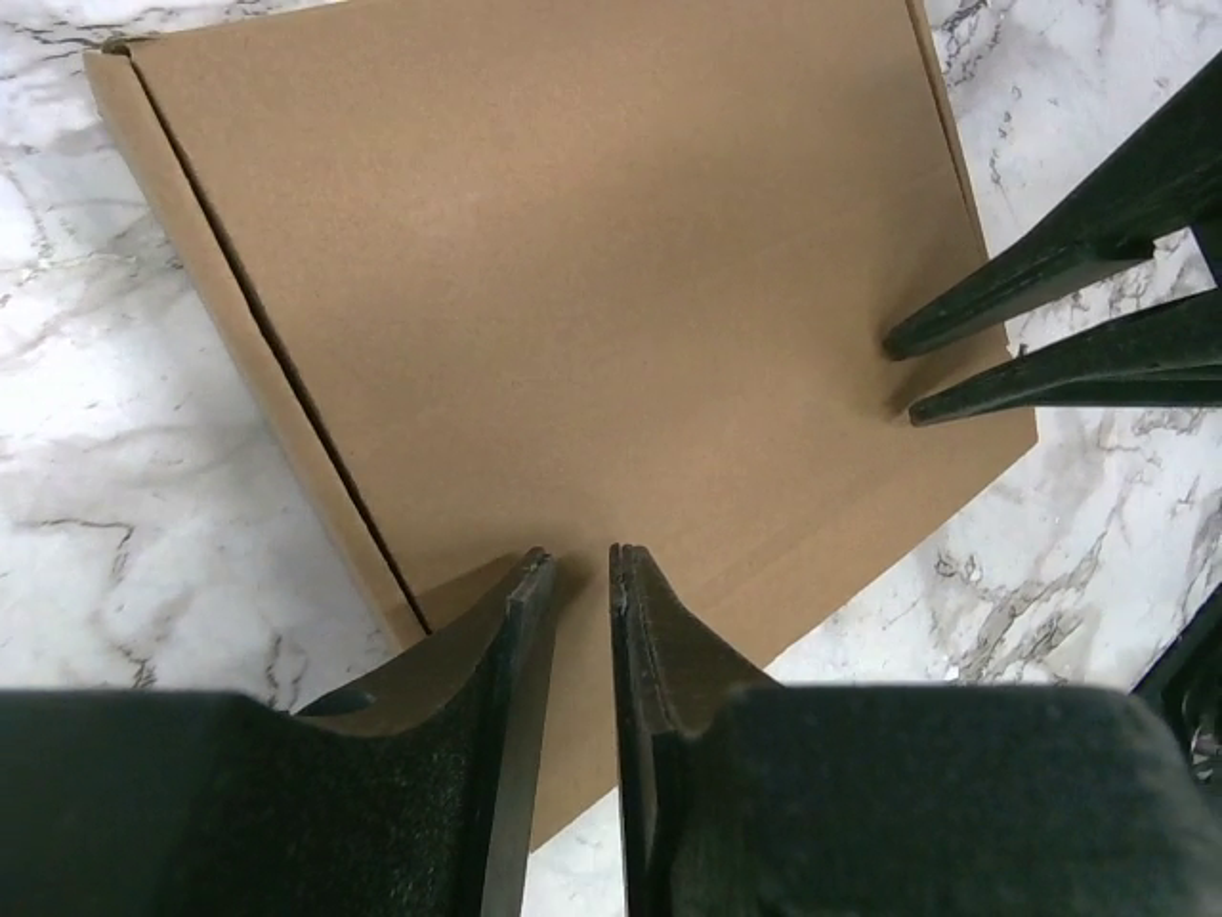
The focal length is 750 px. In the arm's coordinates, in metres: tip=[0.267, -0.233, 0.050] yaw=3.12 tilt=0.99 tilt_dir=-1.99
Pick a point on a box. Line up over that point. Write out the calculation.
Box: pixel (554, 272)
Spot straight below the gripper: (566, 558)
Error right in the picture ≈ -0.004 m
Error up in the picture ≈ 0.058 m
Picture right, in the arm's axes = (cos(yaw), sin(yaw)) = (cos(3.12), sin(3.12)) = (-1.000, 0.022)
Picture up, in the arm's axes = (-sin(yaw), cos(yaw)) = (-0.022, -1.000)
Move = error right × picture right + error up × picture up = -0.004 × (-1.000, 0.022) + 0.058 × (-0.022, -1.000) = (0.003, -0.058) m
New position = tip + move = (0.267, -0.233) + (0.003, -0.058) = (0.270, -0.291) m
Length of the move = √(0.003² + (-0.058)²) = 0.058 m
Lined up before the move (within 0.02 m)? 0.058 ≥ 0.02, so no
